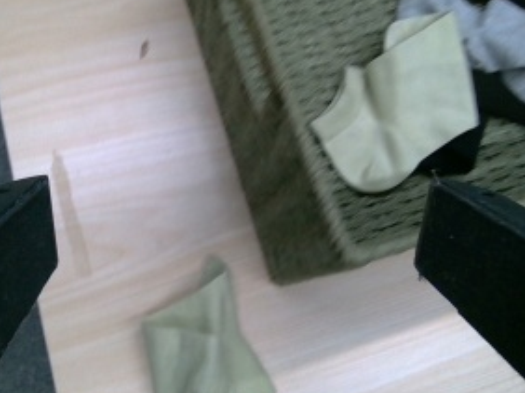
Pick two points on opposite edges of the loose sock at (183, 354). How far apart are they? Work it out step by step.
Real size ≈ 6.1 cm
Endpoints: (150, 367), (240, 332)
Apparent size = √((240 - 150)² + (367 - 332)²) = 97 px
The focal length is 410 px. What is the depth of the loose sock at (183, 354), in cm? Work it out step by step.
Distance = focal length × real size / apparent size = 410 × 6.1 / 97 = 25.8 cm
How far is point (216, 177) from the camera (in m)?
0.286
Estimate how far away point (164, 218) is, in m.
0.276
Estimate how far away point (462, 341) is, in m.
0.270
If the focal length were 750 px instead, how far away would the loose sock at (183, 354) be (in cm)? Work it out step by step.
Distance = focal length × real size / apparent size = 750 × 6.1 / 97 = 47.2 cm
